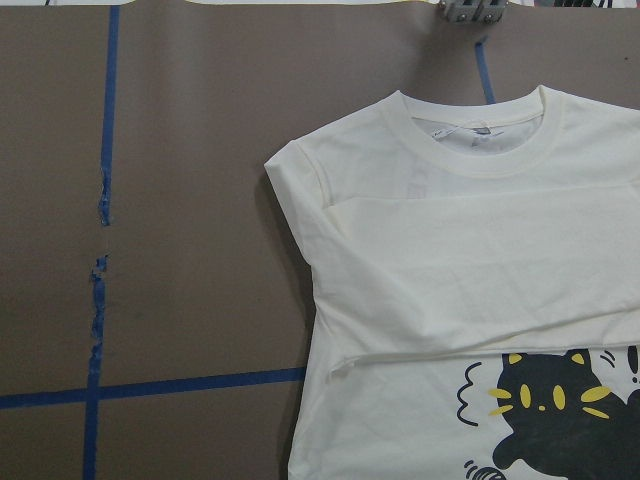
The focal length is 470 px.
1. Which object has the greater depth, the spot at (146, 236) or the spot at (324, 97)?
the spot at (324, 97)
